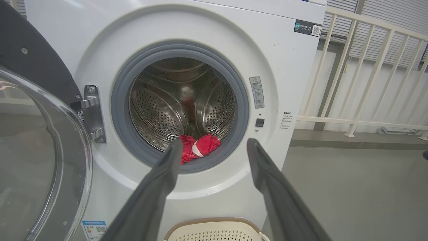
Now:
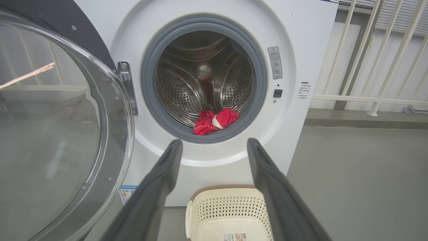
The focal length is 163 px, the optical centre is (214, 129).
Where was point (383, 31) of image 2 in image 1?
[357, 59]
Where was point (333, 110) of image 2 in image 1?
[313, 131]
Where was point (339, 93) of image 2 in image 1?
[318, 115]
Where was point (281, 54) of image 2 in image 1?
[263, 83]
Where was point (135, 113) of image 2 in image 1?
[103, 141]
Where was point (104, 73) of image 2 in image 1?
[55, 108]
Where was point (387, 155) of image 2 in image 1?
[365, 177]
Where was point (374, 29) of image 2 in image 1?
[348, 57]
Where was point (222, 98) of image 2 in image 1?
[204, 120]
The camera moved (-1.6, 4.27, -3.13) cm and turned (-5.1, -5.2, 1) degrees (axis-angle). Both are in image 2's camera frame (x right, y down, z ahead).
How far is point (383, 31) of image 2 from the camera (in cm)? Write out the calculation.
Match in image 1: (357, 59)
Lens distortion: too large to triangulate
Depth by eye ≈ 120.0 cm
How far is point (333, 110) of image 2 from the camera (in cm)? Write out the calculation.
Match in image 1: (313, 131)
Lens distortion: small
Without the rotation = (313, 131) rotated by (5.1, 5.2, -1) degrees = (335, 114)
Shift in y = 114 − 110 = 4 px, too small to triangulate
Depth by eye ≈ 156.5 cm
